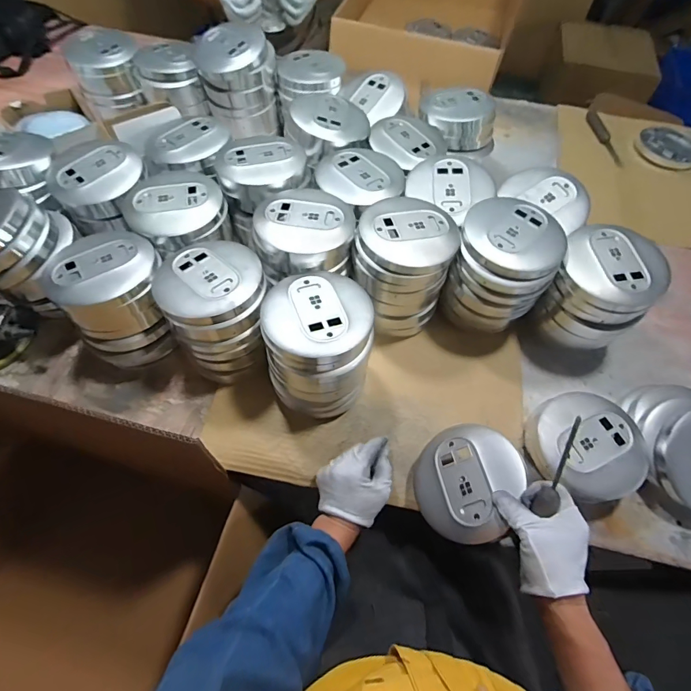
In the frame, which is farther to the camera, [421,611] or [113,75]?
[113,75]

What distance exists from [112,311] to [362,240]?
339mm

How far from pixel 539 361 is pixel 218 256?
50.6cm

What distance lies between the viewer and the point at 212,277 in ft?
1.65

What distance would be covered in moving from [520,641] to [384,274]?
1.638 feet

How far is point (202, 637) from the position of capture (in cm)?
34.2

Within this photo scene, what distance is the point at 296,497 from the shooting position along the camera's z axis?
2.179ft

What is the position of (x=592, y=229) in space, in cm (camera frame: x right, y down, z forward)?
(34.1, -16.0, 55.5)

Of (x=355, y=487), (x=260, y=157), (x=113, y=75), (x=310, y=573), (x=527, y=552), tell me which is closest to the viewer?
(x=527, y=552)

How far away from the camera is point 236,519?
599 millimetres

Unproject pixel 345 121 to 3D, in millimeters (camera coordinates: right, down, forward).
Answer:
(0, -370, 663)

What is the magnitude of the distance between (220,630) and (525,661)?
0.39m

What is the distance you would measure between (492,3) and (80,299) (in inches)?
56.09

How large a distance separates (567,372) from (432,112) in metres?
0.51

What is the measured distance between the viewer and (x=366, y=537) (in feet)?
1.88

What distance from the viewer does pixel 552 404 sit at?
0.55m

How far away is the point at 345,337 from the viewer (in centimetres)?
46.9

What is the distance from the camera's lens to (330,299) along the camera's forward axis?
1.626 ft

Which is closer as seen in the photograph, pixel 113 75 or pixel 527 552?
pixel 527 552

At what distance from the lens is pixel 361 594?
51.3cm

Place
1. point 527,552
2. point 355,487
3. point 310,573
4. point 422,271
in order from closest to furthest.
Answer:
point 527,552
point 310,573
point 355,487
point 422,271

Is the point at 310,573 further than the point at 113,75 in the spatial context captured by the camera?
No

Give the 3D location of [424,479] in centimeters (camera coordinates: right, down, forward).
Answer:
(10.0, 16.8, 50.5)
